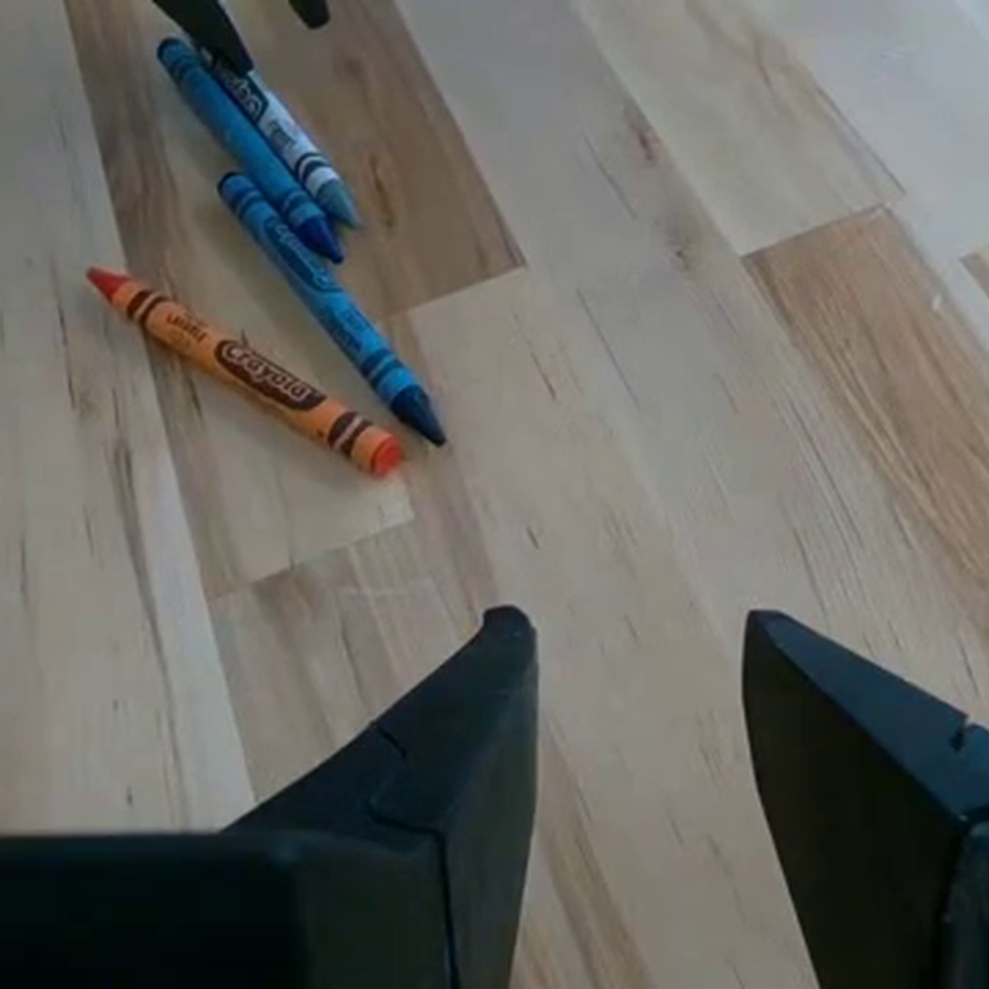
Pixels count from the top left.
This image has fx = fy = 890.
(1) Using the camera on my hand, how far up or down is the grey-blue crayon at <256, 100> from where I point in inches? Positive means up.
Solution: +2.8
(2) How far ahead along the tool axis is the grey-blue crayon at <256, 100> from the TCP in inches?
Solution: 5.9
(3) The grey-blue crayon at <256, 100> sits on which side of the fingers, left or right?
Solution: left
